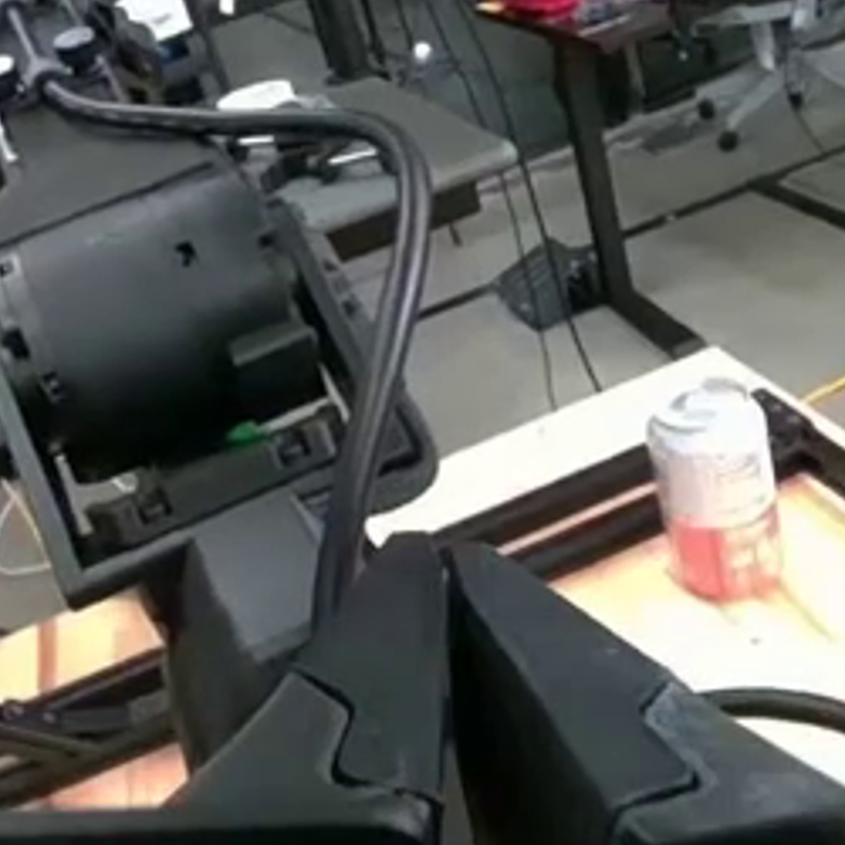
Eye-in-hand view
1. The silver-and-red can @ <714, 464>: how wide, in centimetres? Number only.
6.4
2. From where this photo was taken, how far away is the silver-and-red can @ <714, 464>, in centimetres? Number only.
60.8
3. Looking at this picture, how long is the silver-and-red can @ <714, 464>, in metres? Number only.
0.130
